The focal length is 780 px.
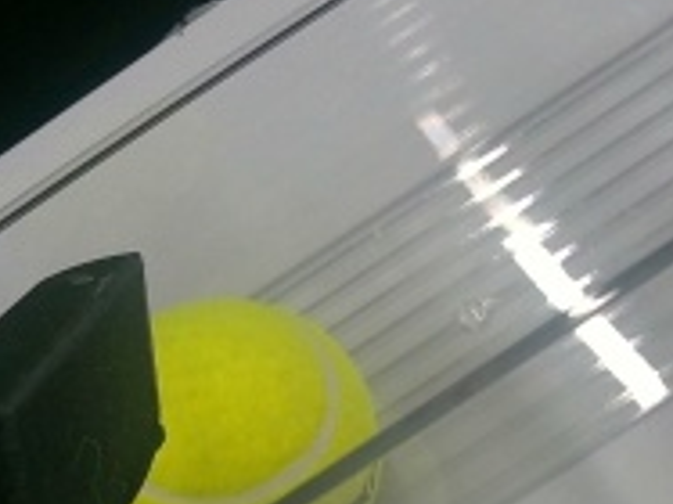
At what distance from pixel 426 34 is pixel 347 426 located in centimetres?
12.7

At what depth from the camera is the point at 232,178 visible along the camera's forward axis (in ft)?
0.71

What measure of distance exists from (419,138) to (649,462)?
120 mm

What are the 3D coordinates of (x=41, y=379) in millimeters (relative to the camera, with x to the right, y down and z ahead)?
(-28, 12, 74)

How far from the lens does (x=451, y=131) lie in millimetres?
244

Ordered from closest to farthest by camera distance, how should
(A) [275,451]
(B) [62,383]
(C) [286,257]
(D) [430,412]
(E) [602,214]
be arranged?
(B) [62,383] → (D) [430,412] → (A) [275,451] → (E) [602,214] → (C) [286,257]

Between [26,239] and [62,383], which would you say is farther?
[26,239]

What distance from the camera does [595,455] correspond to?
0.18m

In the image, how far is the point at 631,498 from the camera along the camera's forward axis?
17.2 centimetres

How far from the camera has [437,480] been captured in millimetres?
188

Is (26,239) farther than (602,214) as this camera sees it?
No

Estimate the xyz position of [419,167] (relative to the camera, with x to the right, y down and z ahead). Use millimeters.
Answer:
(26, -26, 241)

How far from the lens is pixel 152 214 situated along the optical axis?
0.674 ft

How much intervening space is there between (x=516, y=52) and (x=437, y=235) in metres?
0.07

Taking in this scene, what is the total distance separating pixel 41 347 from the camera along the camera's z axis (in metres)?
0.08

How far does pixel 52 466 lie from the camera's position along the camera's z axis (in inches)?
2.96

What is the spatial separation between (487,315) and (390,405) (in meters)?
0.04

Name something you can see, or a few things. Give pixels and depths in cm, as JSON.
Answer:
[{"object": "ball", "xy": [253, 441], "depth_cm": 14.2}]
